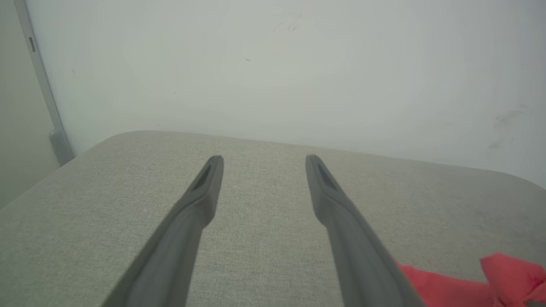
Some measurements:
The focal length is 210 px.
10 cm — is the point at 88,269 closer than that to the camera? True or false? false
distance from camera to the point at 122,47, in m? 0.582
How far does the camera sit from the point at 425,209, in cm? 33.8
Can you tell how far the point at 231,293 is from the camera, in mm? 200
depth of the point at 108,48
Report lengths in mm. 585
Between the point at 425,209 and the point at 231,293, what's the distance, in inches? 12.8
